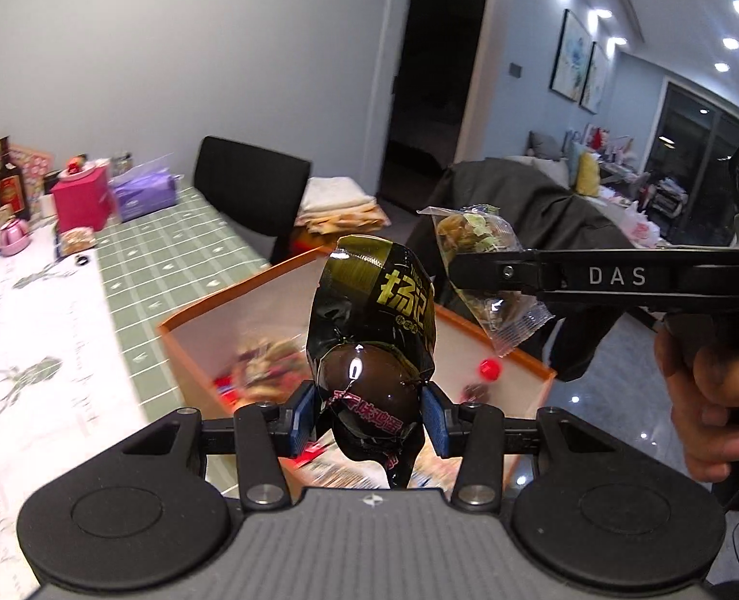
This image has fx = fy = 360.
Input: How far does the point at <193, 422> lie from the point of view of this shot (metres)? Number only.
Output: 0.086
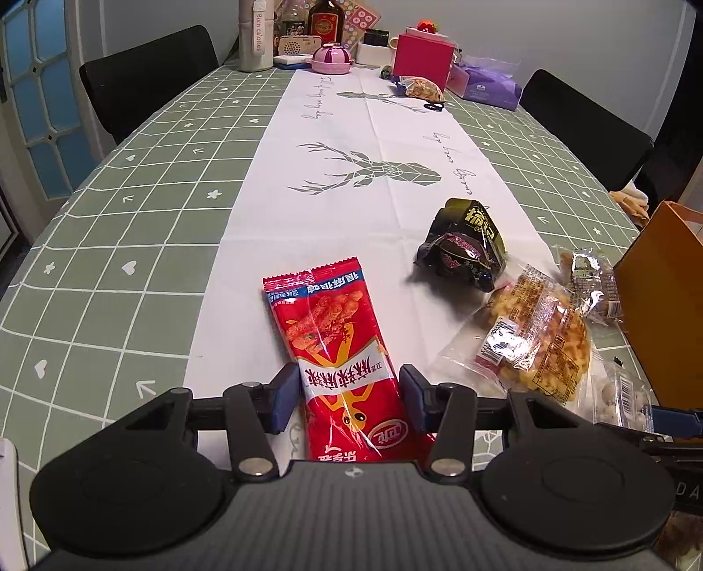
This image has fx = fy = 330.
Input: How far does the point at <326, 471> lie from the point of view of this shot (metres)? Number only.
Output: 0.058
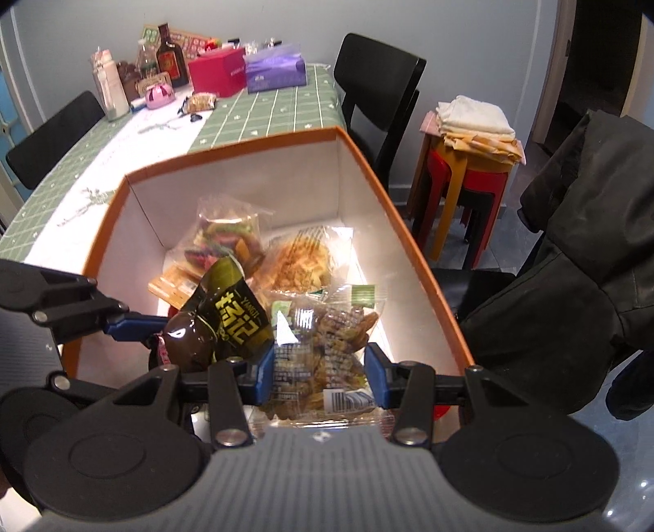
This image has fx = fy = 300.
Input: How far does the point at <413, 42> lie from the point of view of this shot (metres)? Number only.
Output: 0.786
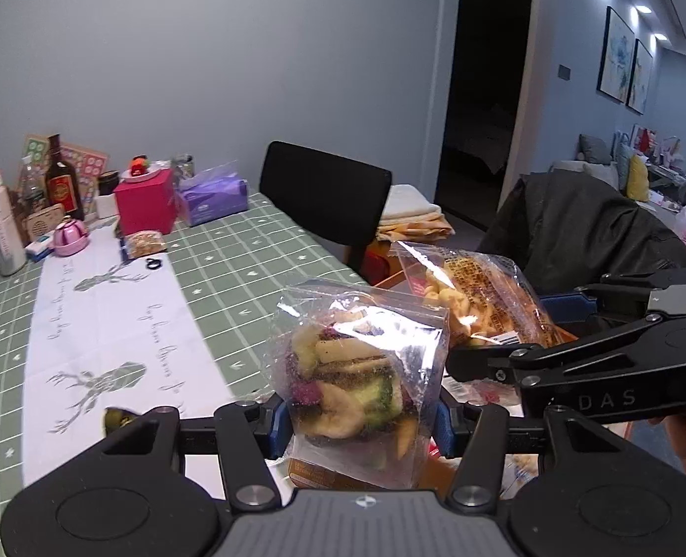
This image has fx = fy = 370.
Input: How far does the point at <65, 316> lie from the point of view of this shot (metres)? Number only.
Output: 0.498
